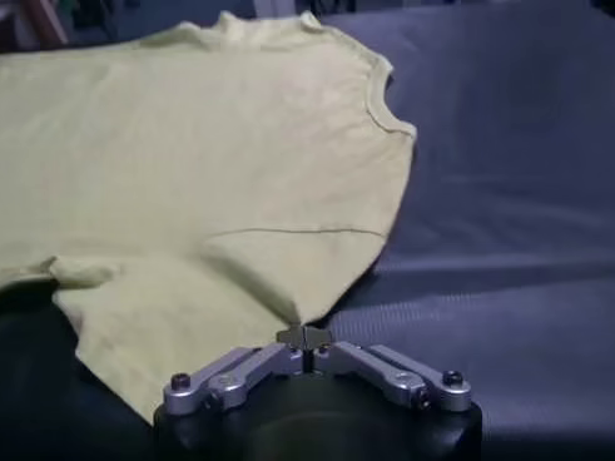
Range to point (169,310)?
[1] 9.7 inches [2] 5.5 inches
1

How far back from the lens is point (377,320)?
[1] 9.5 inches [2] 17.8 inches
1

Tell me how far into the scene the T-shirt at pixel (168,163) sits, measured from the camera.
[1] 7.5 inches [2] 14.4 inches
2

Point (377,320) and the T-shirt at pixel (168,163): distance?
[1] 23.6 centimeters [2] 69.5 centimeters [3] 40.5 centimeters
1

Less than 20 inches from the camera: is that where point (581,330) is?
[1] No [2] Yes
2

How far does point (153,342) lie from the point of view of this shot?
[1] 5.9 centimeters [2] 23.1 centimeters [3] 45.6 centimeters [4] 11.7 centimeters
2

